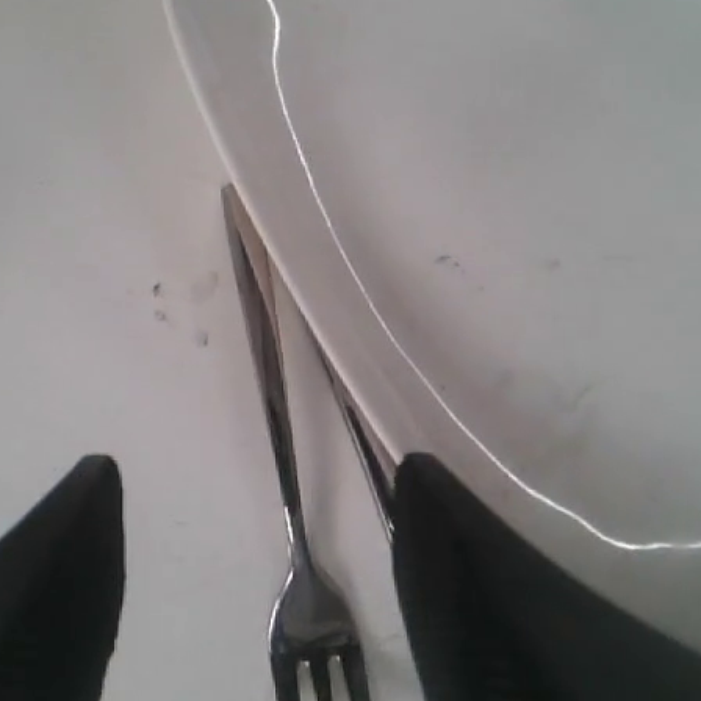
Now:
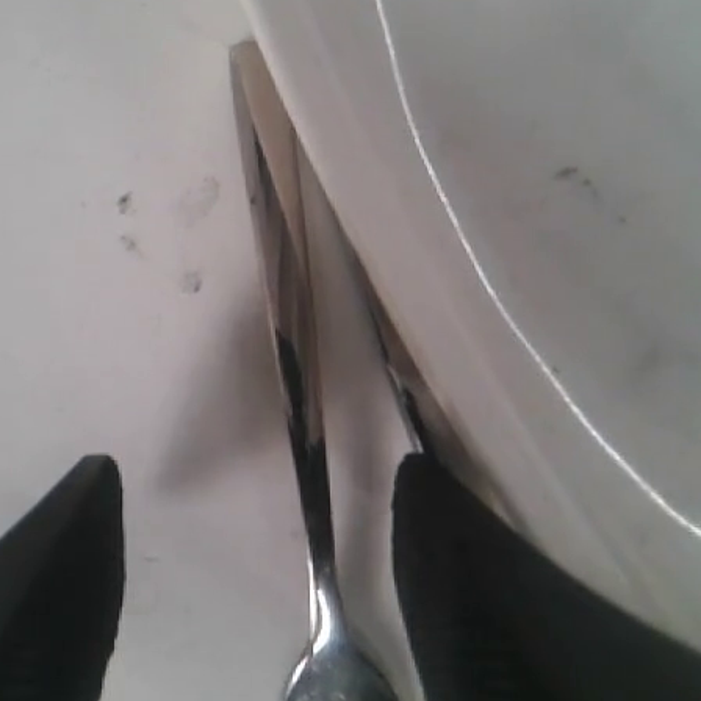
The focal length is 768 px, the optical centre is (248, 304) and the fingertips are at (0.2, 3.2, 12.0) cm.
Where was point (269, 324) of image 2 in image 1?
[253, 366]
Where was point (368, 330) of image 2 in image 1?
[320, 367]
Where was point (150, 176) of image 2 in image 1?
[173, 272]
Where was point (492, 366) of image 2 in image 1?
[399, 387]
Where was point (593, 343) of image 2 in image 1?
[464, 368]
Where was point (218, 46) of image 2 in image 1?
[213, 188]
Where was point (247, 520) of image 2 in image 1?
[243, 495]
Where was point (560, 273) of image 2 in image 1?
[441, 323]
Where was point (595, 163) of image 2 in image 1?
[463, 249]
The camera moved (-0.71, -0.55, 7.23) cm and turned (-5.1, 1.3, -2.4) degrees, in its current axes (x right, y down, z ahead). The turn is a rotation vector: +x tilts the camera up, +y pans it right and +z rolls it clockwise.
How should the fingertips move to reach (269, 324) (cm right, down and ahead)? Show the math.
Match in image 1: (253, 366)
Lens distortion: small
Without the rotation = (253, 366) rotated by (5.1, -1.3, 2.4) degrees = (234, 297)
Disparity in x = 234 − 269 = -35 px
Pixels from centre = 234 − 248 = -14 px
Depth = (focal length × move right − pixels from centre × move ahead) ÷ disparity = (768 × (-0.71) − (-14) × 7.23) ÷ (-35) = (-545.28 − (-101.22)) ÷ (-35) = -444.06 ÷ (-35) = 12.7 cm
Right of the camera = (x − centre x) × depth ÷ focal length = (269 − 248) × 12.7 ÷ 768 = 0.3 cm
Down from the camera = (y − centre y) × depth ÷ focal length = (324 − 304) × 12.7 ÷ 768 = 0.3 cm
Offset = (right, down, depth) − fingertips = (0.3, 0.3, 12.7) − (0.2, 3.2, 12.0) = (0.1, -2.9, 0.7) cm
Between the fingers? no
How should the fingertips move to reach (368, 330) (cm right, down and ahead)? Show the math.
Match in image 1: (320, 367)
Lens distortion: small
Without the rotation = (320, 367) rotated by (5.1, -1.3, 2.4) degrees = (301, 301)
Disparity in x = 301 − 368 = -67 px
Pixels from centre = 301 − 248 = 53 px
Depth = (focal length × move right − pixels from centre × move ahead) ÷ disparity = (768 × (-0.71) − 53 × 7.23) ÷ (-67) = (-545.28 − 383.19) ÷ (-67) = -928.47 ÷ (-67) = 13.9 cm
Right of the camera = (x − centre x) × depth ÷ focal length = (368 − 248) × 13.9 ÷ 768 = 2.2 cm
Down from the camera = (y − centre y) × depth ÷ focal length = (330 − 304) × 13.9 ÷ 768 = 0.5 cm
Offset = (right, down, depth) − fingertips = (2.2, 0.5, 13.9) − (0.2, 3.2, 12.0) = (2.0, -2.7, 1.9) cm
Between the fingers? no
